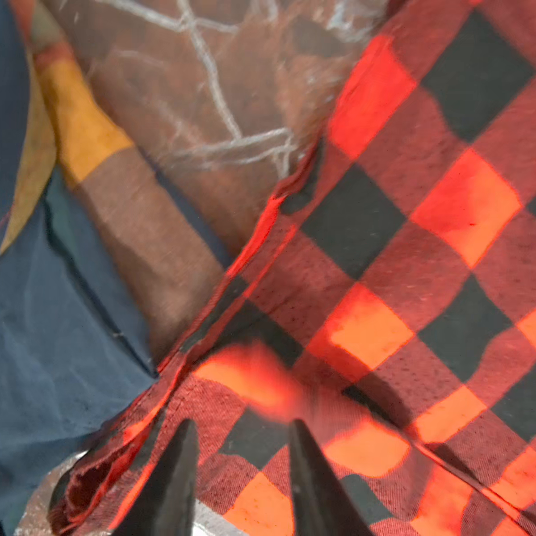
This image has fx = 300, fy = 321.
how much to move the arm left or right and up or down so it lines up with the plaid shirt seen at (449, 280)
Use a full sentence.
Lining up the fingers on the plaid shirt seen at (449, 280) means moving them 10.0 cm right and 1.8 cm up.
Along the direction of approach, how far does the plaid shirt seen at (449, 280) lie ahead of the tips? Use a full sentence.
For the fingertips to be even with the plaid shirt seen at (449, 280), the arm must advance 6.3 cm.
